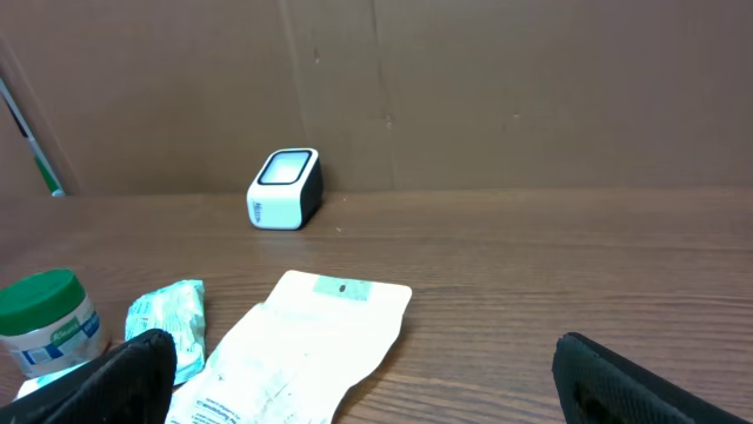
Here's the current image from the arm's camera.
> If the arm must stay on the far side of the jar @ (47, 320) from the pouch @ (294, 352), which side of the jar @ (47, 320) should it be on, left or right?
left
> If the photo were rotated 180 degrees, which side of the teal packet @ (165, 316) would the jar @ (47, 320) be on, right or left?
right
> As the camera sees it, on which side, right or left, is the pouch @ (294, 352) free to be touched without a sideways swipe also catching the teal packet @ (165, 316)?
right
